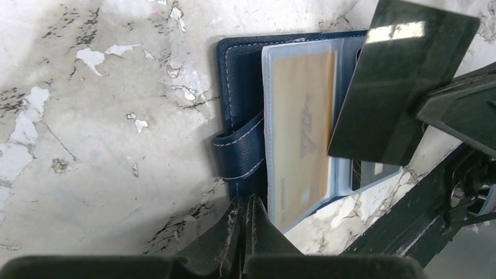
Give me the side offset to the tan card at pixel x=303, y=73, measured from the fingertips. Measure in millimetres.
right 27 millimetres

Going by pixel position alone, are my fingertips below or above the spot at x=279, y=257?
above

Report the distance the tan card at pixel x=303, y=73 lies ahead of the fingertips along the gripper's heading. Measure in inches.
1.7 inches

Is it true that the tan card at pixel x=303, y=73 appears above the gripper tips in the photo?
yes

